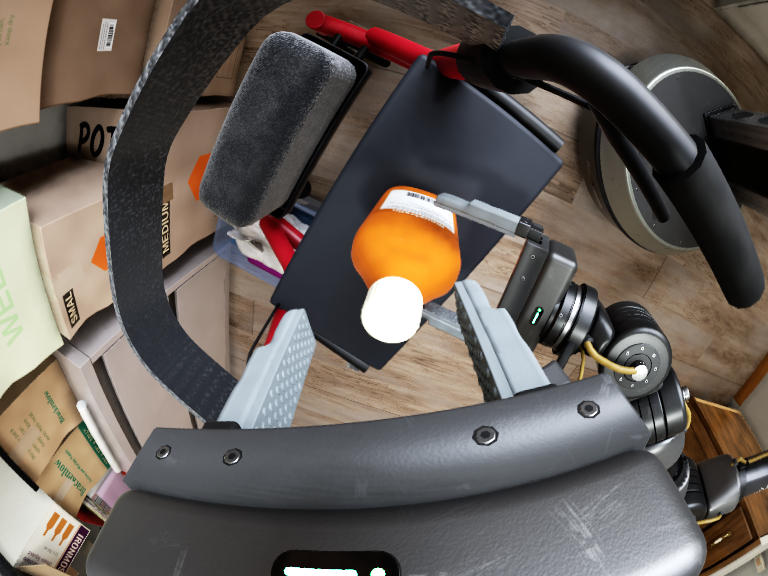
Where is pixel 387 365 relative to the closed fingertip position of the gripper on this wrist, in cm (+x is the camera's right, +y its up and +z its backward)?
(1.5, -29.3, -115.7)

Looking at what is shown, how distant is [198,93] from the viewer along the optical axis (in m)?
0.251

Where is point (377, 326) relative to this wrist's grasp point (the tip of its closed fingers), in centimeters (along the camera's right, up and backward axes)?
(-0.3, -1.3, -6.9)

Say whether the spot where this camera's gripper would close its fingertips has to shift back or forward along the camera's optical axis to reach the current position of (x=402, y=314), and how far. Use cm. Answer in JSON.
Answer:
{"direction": "forward", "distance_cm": 6.1}

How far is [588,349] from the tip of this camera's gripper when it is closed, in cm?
18.9

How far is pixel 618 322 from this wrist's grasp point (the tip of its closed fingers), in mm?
222

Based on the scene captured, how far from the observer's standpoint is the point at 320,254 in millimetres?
491

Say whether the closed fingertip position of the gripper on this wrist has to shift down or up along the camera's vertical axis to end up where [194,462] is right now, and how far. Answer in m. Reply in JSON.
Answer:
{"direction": "down", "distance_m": 0.025}

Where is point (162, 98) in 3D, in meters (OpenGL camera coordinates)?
(-0.190, 0.163, -0.215)

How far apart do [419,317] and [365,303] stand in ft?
0.117

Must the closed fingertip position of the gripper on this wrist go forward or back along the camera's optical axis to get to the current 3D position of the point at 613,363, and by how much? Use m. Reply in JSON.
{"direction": "forward", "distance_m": 0.070}

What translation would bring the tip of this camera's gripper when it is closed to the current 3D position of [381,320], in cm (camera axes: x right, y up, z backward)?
(-0.1, -0.9, -6.6)

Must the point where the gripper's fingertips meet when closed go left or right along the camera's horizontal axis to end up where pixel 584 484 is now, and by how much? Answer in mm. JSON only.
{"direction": "right", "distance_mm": 32}

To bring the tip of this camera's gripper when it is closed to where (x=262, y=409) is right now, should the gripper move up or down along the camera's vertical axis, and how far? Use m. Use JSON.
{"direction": "down", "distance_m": 0.025}

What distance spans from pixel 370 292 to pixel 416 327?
38mm

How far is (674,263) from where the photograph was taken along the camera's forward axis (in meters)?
0.899

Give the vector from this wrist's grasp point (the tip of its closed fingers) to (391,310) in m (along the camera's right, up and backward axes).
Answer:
(0.006, -0.002, -0.061)

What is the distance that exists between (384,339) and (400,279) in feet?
0.137

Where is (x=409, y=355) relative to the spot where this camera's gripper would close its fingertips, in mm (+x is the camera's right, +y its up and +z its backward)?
(98, -245, -1114)

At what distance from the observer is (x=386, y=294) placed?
0.209 metres
